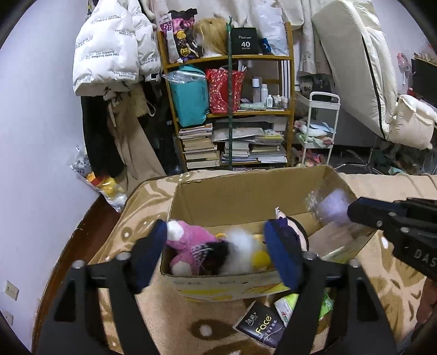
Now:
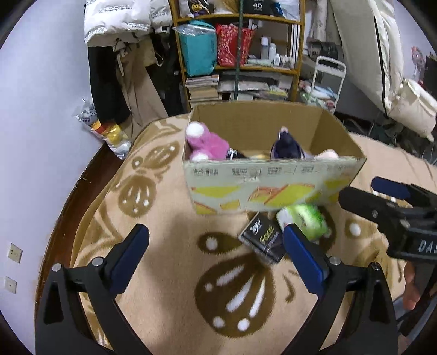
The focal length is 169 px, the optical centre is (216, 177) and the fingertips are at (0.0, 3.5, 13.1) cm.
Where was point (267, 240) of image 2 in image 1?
[264, 329]
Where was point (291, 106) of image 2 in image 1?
[289, 171]
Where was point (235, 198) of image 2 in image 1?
[227, 294]
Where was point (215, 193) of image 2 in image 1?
[204, 292]
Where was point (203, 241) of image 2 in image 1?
[196, 328]
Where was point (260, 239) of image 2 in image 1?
[256, 329]
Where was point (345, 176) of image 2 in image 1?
[352, 252]
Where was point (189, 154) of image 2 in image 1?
[170, 261]
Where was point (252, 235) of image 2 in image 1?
[248, 326]
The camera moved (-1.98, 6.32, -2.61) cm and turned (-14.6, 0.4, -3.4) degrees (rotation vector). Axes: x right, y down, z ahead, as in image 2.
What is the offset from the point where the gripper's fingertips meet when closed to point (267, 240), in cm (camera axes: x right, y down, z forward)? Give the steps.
In image 1: (264, 329)
Lens distortion: too large to triangulate
Estimated depth ≈ 19.8 cm
Right of the camera ≈ 6.5 cm
Down from the camera ≈ 8.0 cm
From the fingertips = (right, down, depth) - fingertips = (6.5, 8.0, 19.8) - (0.0, 3.5, 13.1) = (6.5, 4.5, 6.7) cm
Between the fingers? no
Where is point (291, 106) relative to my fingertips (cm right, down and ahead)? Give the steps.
In image 1: (289, 171)
Lens distortion: too large to triangulate
Estimated depth ≈ 25.6 cm
Right of the camera ≈ 13.3 cm
Down from the camera ≈ -12.5 cm
From the fingertips = (right, down, depth) - fingertips = (13.3, -12.5, 25.6) - (0.0, 3.5, 13.1) = (13.3, -16.0, 12.5) cm
Between the fingers? no
